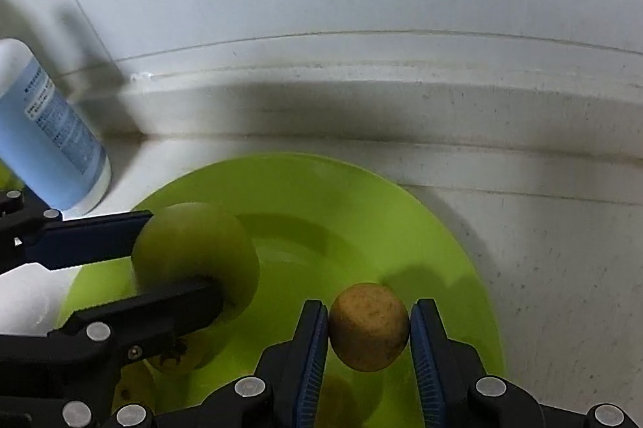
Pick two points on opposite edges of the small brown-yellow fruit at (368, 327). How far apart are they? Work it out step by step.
Physical span ≈ 2.9 cm
Opposite edges: (368, 282), (368, 373)
Apparent span = 373 - 282 = 91 px
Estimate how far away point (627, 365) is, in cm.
13.5
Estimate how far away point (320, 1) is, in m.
0.174
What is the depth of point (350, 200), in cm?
18.4
